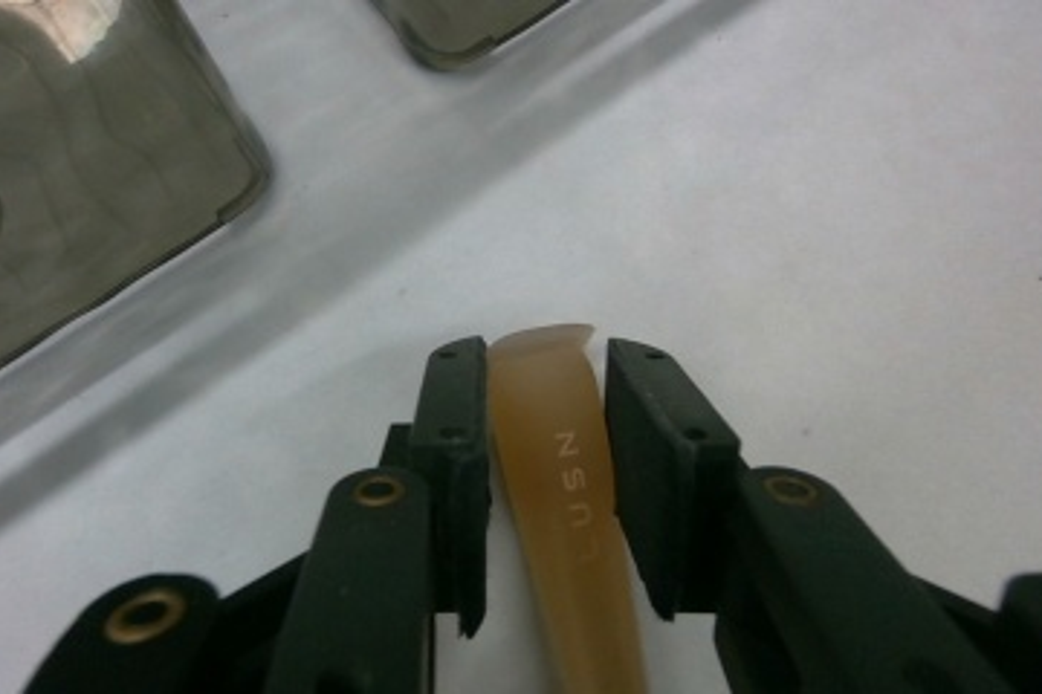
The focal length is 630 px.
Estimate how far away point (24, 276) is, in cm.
9.5
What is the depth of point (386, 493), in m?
0.068
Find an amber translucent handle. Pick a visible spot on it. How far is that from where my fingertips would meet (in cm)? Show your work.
Where the fingertips would meet: pixel (548, 389), depth ≈ 11.4 cm
Amber translucent handle: pixel (551, 446), depth ≈ 9.0 cm
Ahead = object depth - fingertip depth = 9.0 - 11.4 = -2.4 cm
Right of the fingertips ≈ -0.2 cm
Down from the fingertips ≈ 0.7 cm
Total distance = √(ahead² + right² + down²) = √((-2.4)² + (-0.2)² + 0.7²) = 2.5 cm
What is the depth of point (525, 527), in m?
0.088
